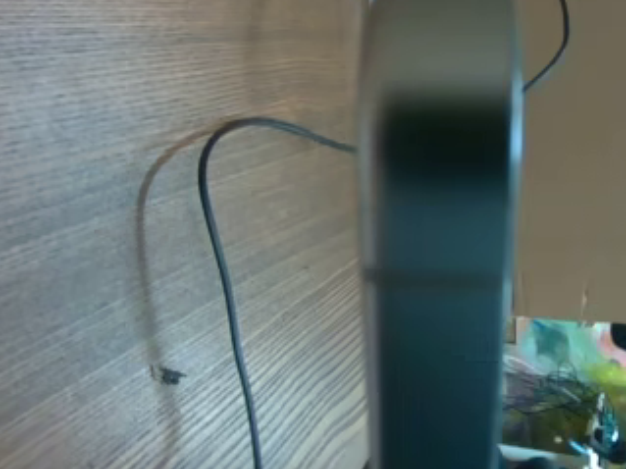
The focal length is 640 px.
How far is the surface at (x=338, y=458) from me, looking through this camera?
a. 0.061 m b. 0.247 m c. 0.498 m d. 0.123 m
c. 0.498 m
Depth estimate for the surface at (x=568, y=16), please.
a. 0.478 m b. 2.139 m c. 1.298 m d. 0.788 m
d. 0.788 m
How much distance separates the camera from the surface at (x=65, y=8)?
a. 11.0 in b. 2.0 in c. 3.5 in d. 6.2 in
a. 11.0 in
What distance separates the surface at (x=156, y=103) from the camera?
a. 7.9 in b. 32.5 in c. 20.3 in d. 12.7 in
d. 12.7 in
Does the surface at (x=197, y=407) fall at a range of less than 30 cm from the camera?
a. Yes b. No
b. No
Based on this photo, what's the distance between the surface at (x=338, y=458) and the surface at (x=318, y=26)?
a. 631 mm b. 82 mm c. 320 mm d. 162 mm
c. 320 mm
